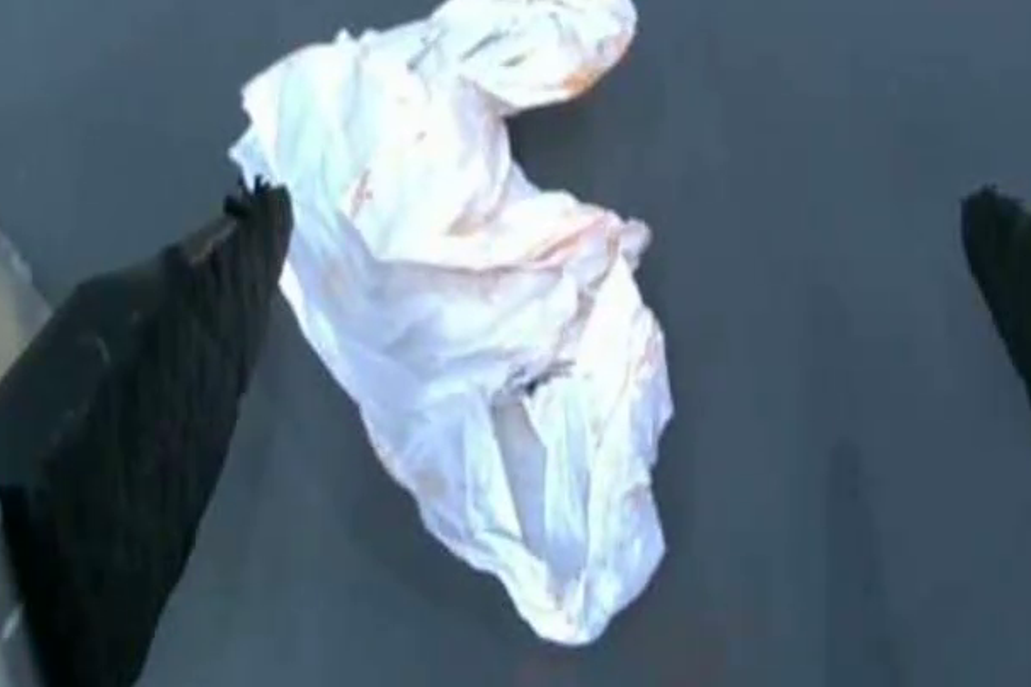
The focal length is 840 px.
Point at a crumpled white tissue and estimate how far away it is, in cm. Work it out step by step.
Location: (480, 283)
Edges: (305, 336), (647, 304)
Apparent size = sqrt((647 - 305)**2 + (336 - 304)**2) = 343 px
Physical size ~ 5.4 cm
Depth = focal length * physical size / apparent size = 840 * 5.4 / 343 = 13.2 cm
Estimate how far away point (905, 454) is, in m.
0.145
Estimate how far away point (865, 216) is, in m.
0.165
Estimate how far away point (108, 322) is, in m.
0.087
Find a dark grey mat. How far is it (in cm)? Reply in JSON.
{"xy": [938, 29], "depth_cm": 18.7}
